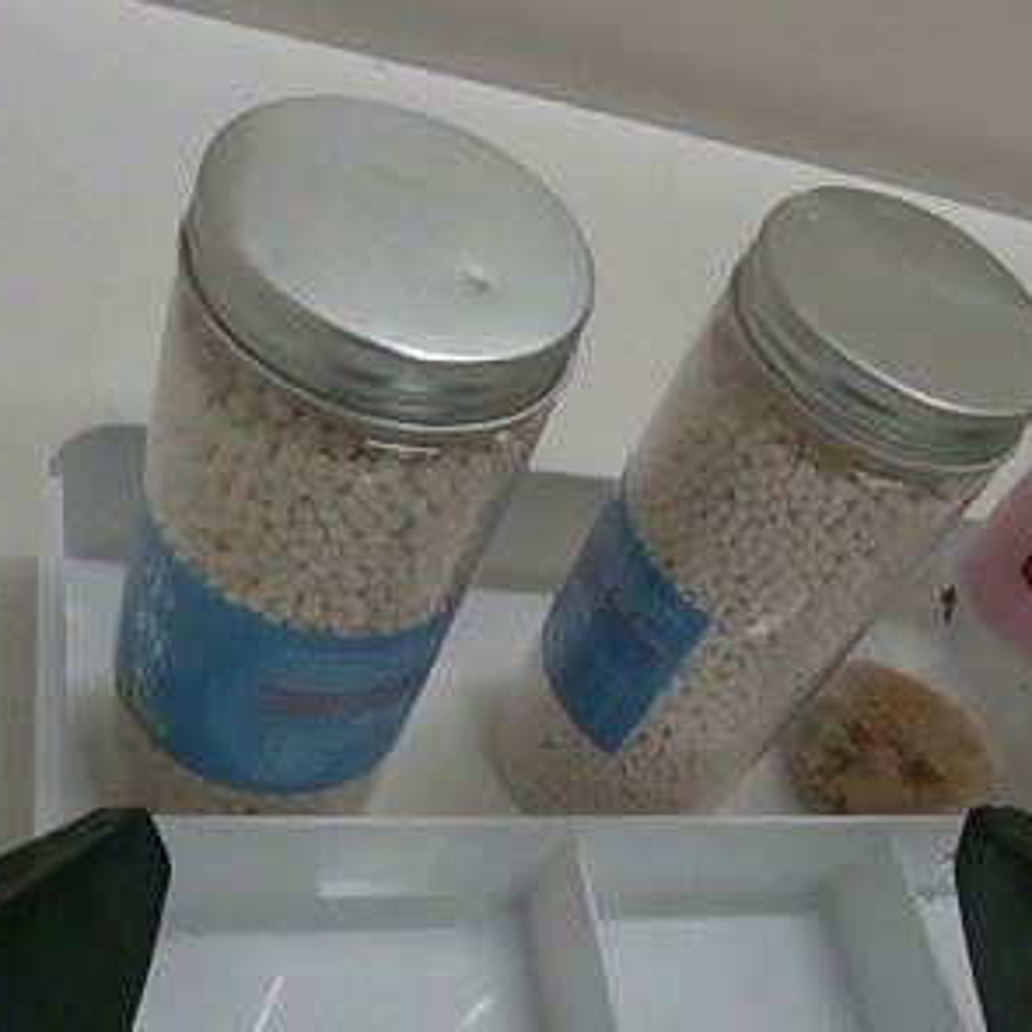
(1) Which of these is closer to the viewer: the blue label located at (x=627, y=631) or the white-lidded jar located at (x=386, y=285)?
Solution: the white-lidded jar
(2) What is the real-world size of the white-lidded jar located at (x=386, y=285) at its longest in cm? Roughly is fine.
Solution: ~13 cm
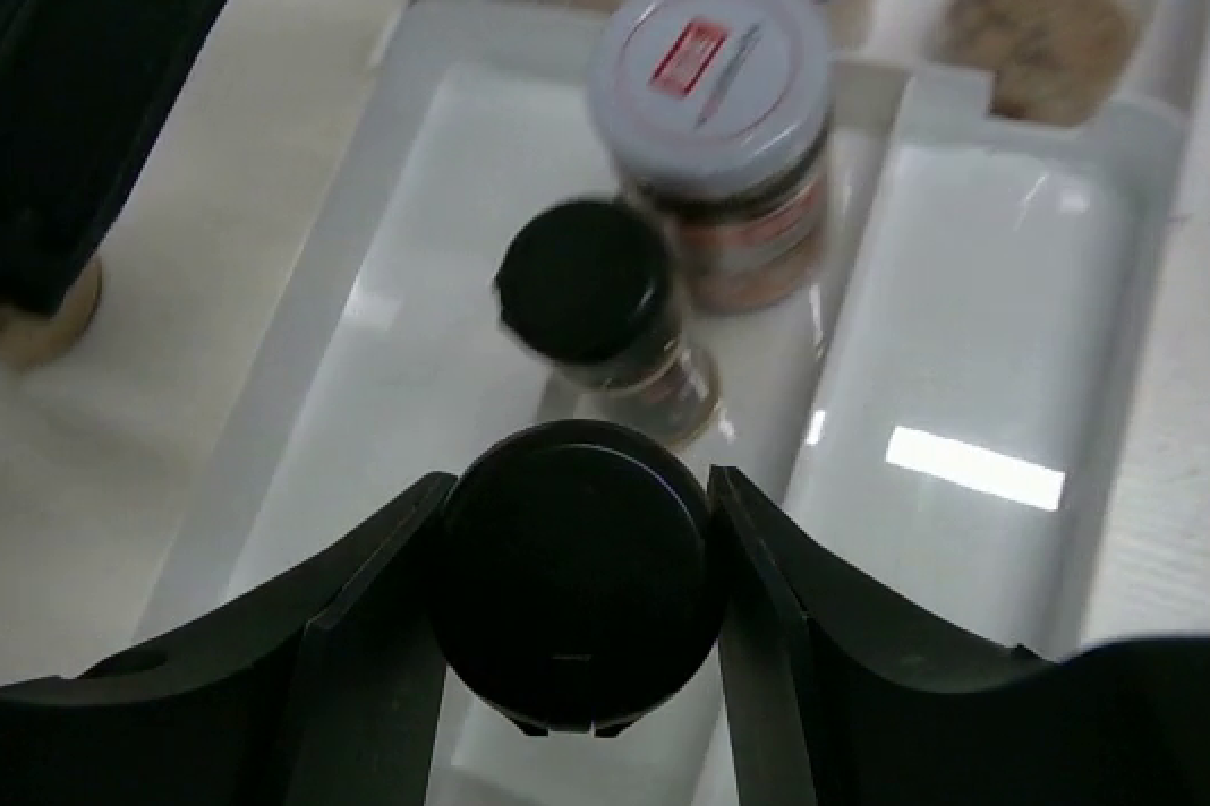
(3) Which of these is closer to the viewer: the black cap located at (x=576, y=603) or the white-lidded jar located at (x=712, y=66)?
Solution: the black cap
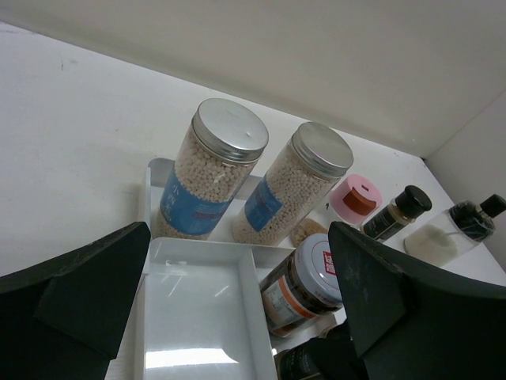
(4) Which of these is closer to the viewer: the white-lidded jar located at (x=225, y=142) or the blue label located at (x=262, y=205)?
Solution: the white-lidded jar
